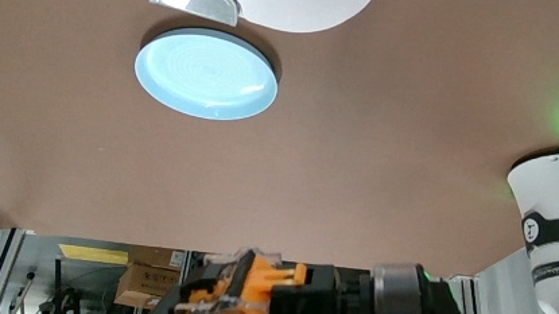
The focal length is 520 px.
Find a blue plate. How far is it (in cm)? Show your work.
Location: (206, 73)
Edges: (138, 56), (277, 91)
Apparent size = √((277 - 138)² + (91 - 56)²) = 143 px
Physical size ≈ 18.8 cm
Distance from the camera = focal length · physical size / apparent size = 520 · 18.8 / 143 = 68.4 cm
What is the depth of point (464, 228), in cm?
117.0
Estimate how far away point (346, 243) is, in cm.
127.0
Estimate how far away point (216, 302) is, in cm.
12.9
